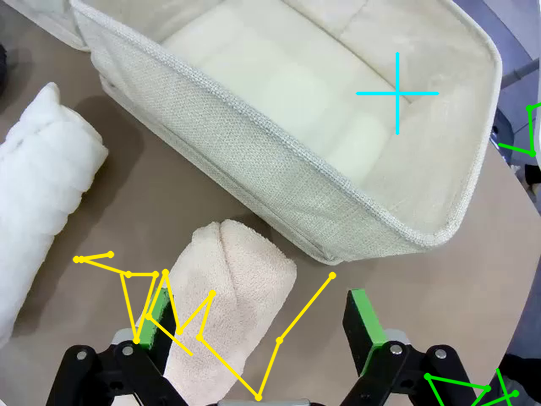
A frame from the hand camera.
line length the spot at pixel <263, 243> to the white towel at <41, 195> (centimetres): 15.0
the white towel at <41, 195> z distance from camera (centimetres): 16.0
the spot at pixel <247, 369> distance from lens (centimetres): 23.1
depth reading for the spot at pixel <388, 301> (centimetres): 26.5
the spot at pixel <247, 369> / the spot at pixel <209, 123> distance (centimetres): 19.4
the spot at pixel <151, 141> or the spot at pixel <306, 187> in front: spot at pixel <306, 187>
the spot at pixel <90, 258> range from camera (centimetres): 21.8
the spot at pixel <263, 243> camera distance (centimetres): 19.1
